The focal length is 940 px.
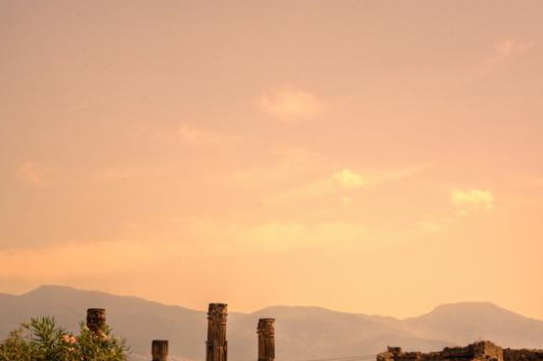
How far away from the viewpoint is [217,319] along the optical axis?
2722cm

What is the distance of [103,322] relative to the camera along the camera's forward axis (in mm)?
22182

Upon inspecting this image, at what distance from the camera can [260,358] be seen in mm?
29916

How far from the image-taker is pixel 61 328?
56.0 ft

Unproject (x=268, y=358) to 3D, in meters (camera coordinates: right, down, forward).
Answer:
(-0.09, 5.66, 29.74)

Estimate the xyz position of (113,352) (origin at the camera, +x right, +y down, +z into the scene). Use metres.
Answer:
(-2.87, 3.14, 17.07)

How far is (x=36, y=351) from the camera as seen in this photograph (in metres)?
16.6

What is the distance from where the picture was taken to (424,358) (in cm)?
3114

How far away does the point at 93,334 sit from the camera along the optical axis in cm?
1748

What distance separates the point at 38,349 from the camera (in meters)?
16.7

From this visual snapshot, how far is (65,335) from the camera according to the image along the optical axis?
17107 millimetres
